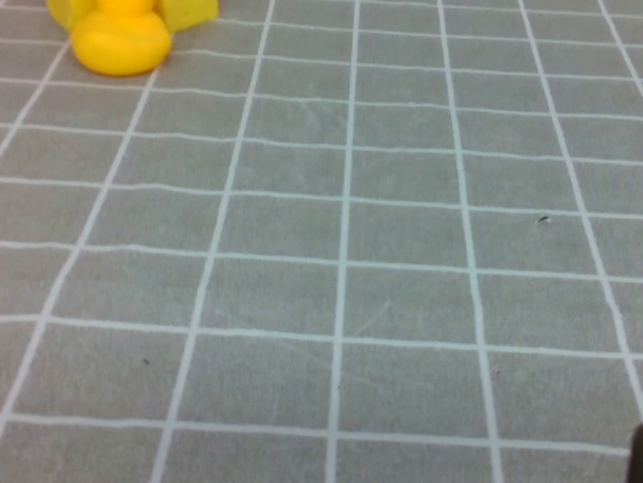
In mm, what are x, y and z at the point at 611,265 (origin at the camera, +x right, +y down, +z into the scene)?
(117, 9, 334)

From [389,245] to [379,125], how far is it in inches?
3.61

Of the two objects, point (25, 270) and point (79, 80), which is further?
point (79, 80)

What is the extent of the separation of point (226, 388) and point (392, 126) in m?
0.18

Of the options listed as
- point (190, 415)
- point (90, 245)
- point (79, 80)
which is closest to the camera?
point (190, 415)

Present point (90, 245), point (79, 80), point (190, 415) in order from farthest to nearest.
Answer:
1. point (79, 80)
2. point (90, 245)
3. point (190, 415)

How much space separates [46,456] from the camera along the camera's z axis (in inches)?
10.02

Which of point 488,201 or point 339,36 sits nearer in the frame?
point 488,201

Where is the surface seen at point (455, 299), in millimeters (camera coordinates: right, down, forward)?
(51, 22, 315)

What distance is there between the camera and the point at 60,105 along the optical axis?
1.335 ft

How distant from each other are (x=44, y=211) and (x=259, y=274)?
94 mm

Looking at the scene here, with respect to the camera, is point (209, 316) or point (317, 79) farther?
point (317, 79)

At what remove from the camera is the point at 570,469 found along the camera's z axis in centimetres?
25.7

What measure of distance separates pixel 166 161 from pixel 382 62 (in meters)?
0.14

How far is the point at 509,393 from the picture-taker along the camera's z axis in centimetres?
28.0

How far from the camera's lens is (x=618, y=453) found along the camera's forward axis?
0.26m

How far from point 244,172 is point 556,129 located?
157 mm

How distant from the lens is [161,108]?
1.345ft

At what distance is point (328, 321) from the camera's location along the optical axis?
0.30 metres

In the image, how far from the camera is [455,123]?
1.350 feet

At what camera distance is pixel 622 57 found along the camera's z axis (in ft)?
1.55

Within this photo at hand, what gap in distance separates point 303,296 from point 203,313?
0.121ft

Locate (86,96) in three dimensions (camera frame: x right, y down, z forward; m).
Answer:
(-0.113, -0.070, 0.415)
